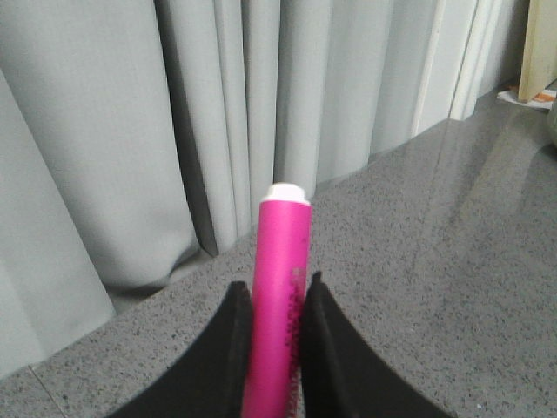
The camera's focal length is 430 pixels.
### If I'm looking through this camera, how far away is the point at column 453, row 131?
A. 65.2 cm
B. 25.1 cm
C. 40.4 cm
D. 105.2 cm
A

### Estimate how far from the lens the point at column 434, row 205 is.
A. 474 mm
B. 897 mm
A

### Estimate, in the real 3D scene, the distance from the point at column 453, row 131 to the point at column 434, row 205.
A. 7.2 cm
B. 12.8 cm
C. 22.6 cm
C

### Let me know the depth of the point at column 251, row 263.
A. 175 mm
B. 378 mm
B

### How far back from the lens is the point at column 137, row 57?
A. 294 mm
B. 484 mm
A

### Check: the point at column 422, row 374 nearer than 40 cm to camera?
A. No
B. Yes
B

